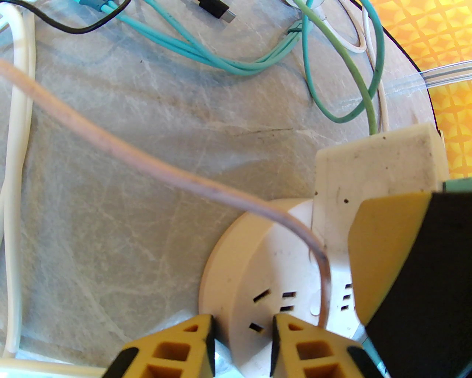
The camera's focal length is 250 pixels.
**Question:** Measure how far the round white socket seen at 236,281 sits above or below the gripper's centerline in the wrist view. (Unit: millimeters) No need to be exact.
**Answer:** 18 millimeters up.

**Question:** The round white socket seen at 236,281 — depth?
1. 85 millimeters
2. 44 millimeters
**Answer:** 1. 85 millimeters

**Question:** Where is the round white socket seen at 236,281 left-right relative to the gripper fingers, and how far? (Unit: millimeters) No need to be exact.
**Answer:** 5 millimeters right.

